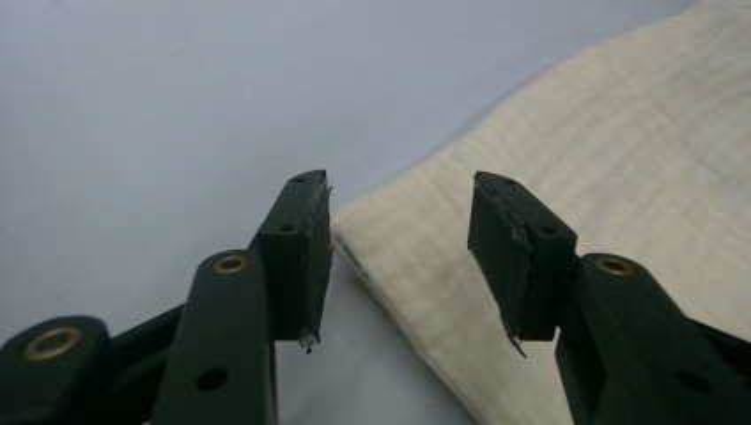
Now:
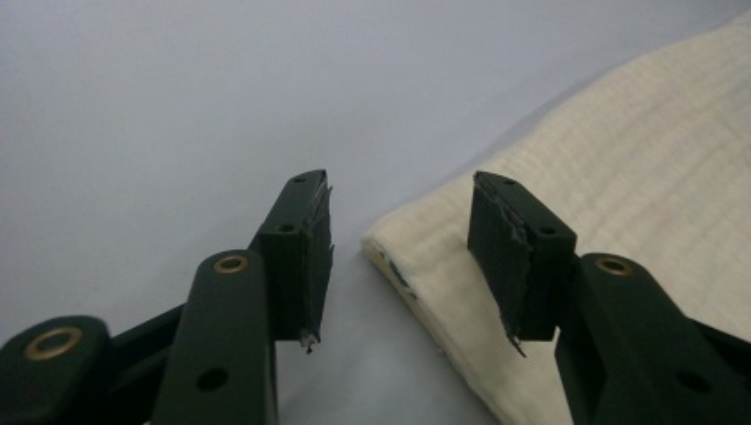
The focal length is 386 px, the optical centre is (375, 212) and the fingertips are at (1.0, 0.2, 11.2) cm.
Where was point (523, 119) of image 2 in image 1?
[477, 112]
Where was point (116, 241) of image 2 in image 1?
[109, 246]
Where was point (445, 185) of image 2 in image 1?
[401, 175]
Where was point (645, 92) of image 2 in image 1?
[588, 83]
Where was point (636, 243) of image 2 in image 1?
[578, 221]
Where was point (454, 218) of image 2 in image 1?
[404, 204]
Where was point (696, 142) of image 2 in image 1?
[636, 127]
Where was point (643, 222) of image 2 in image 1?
[585, 202]
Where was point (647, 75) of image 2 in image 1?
[591, 66]
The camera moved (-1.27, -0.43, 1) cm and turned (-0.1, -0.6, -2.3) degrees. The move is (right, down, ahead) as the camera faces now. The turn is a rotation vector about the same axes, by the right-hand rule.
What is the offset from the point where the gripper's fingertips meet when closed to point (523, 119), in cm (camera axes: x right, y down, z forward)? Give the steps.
In image 1: (477, 112)
Lens distortion: small
With the camera's turn undone = (477, 112) rotated by (0.1, 0.6, 2.3) degrees = (485, 115)
Shift in x = 485 - 523 = -38 px
Pixels from centre = 485 - 375 = 110 px
Depth = (focal length * move right - pixels from centre * move ahead) / shift = (386 * (-1.27) - 110 * 1) / (-38) = (-490.22 - 110) / (-38) = -600.22 / (-38) = 15.8 cm
Right of the camera = (x - centre x) * depth / focal length = (523 - 375) * 15.8 / 386 = 6.1 cm
Down from the camera = (y - centre y) * depth / focal length = (119 - 212) * 15.8 / 386 = -3.8 cm
From the fingertips = (right, down, depth) - fingertips = (6.1, -3.8, 15.8) - (1.0, 0.2, 11.2) = (5.1, -4.0, 4.6) cm
Between the fingers? no
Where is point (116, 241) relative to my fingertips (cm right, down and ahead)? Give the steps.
In image 1: (109, 246)
Lens distortion: small
With the camera's turn undone = (109, 246) rotated by (0.1, 0.6, 2.3) degrees = (114, 235)
Shift in y = 235 - 241 = -6 px, too small to triangulate
Estimated depth ≈ 12.3 cm
Right of the camera = (x - centre x) * depth / focal length = (116 - 375) * 12.3 / 386 = -8.3 cm
Down from the camera = (y - centre y) * depth / focal length = (241 - 212) * 12.3 / 386 = 0.9 cm
From the fingertips = (right, down, depth) - fingertips = (-8.3, 0.9, 12.3) - (1.0, 0.2, 11.2) = (-9.3, 0.7, 1.1) cm
Between the fingers? no
